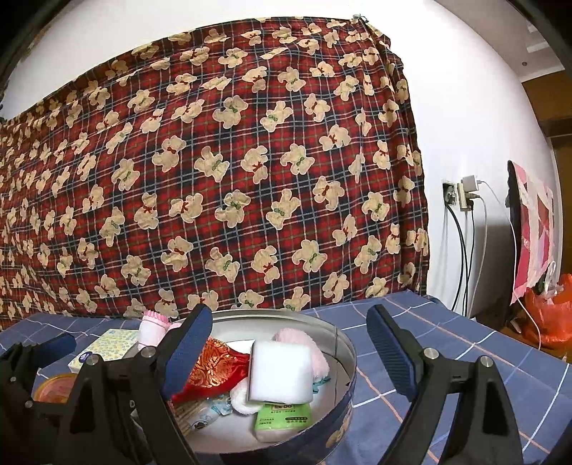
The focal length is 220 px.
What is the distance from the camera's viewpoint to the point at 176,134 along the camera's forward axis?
0.368 m

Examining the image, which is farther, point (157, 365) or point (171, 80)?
point (171, 80)

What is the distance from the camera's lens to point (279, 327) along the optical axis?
333 mm

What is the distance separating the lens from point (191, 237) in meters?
0.414

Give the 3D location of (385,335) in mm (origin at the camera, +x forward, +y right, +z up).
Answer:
(86, 43, -40)

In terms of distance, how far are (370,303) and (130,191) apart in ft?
1.926

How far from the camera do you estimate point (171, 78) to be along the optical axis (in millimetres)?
363

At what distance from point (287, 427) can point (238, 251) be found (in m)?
0.356

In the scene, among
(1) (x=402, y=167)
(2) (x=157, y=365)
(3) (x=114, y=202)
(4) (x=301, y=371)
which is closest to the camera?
(2) (x=157, y=365)

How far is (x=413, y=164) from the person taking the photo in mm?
469

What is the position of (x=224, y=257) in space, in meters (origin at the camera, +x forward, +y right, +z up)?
(0.443, -0.133, -0.022)

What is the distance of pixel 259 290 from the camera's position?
46.7 centimetres

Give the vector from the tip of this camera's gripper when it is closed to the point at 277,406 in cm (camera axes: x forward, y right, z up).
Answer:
(3.6, -1.1, -11.2)

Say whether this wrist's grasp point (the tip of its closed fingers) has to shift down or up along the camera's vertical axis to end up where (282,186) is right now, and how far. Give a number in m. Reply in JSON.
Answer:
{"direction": "up", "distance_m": 0.163}

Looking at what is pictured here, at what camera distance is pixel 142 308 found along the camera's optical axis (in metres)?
0.410

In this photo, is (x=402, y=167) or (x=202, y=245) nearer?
(x=202, y=245)

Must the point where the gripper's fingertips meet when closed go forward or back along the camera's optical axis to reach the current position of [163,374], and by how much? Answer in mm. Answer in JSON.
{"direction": "back", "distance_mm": 69}

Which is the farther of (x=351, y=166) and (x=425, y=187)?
(x=425, y=187)

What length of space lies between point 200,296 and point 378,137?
57.6 cm

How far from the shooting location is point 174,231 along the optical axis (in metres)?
0.403

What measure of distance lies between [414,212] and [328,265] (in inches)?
10.18

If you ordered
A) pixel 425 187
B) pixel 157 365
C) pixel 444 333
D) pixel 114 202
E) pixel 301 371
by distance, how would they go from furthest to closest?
pixel 425 187 → pixel 114 202 → pixel 444 333 → pixel 301 371 → pixel 157 365

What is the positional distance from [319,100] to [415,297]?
53.1 centimetres

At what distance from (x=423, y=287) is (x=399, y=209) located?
22.7 centimetres

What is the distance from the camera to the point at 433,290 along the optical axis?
565 mm

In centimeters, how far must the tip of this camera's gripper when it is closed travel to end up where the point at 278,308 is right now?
36.5

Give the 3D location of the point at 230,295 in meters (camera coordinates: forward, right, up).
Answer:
(0.456, -0.125, -0.106)
